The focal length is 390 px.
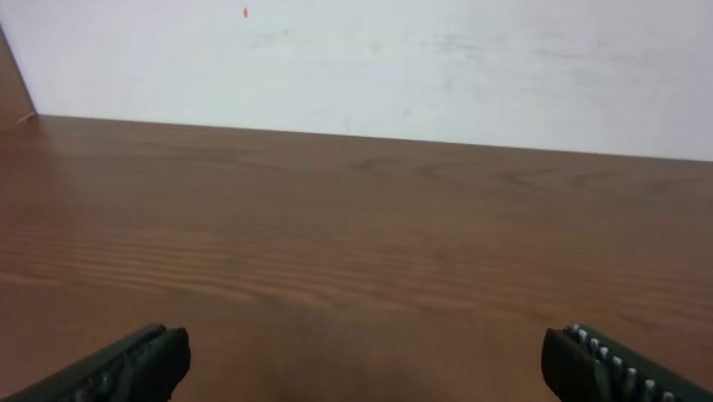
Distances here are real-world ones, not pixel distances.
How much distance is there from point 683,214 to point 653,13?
0.866ft

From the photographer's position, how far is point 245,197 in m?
0.449

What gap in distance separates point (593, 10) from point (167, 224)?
1.897 ft

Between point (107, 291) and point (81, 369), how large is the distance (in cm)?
29.9

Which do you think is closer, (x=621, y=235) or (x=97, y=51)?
(x=621, y=235)

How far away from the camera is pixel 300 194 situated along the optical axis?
0.462m

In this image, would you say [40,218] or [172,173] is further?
[172,173]

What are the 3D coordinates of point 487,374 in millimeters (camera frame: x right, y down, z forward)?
(91, 121, 268)

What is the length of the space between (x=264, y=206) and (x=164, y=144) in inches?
8.85

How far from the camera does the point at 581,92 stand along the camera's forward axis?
55.7 cm

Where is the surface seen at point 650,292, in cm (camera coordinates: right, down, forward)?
(26.5, 8.2, 34.2)

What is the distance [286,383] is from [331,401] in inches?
1.28

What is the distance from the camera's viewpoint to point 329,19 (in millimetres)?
531

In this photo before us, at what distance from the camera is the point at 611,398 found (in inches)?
2.92

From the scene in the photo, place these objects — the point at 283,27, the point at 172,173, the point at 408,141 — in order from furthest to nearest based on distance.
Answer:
the point at 408,141
the point at 283,27
the point at 172,173

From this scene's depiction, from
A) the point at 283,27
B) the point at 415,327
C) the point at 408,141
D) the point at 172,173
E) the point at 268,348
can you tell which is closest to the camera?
the point at 268,348

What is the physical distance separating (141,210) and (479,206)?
0.374 meters

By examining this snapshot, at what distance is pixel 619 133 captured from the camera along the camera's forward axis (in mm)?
585

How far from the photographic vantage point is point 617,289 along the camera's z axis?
1.126 feet

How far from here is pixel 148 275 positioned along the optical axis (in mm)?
339

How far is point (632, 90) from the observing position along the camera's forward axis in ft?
1.804

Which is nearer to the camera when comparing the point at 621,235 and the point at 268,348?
the point at 268,348

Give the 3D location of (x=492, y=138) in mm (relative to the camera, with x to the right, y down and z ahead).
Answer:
(210, -96, 602)
